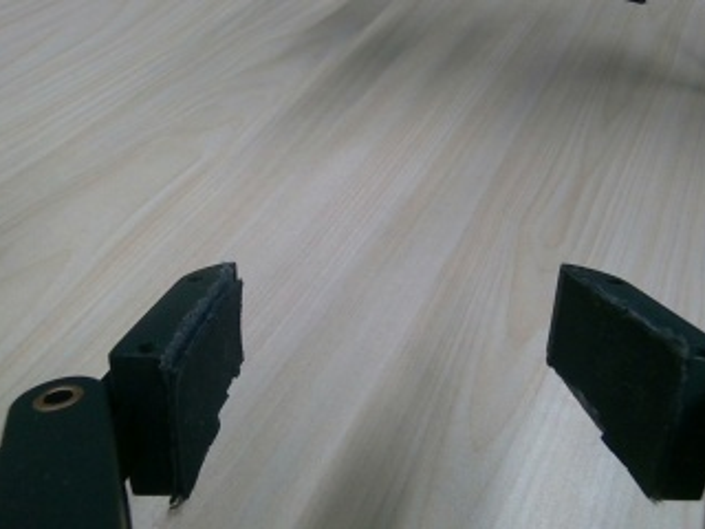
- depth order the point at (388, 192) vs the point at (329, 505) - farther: the point at (388, 192)
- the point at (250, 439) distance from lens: 149 mm
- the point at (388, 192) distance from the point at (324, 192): 29 mm
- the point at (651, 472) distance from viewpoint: 73 mm
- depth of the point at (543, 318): 180 mm
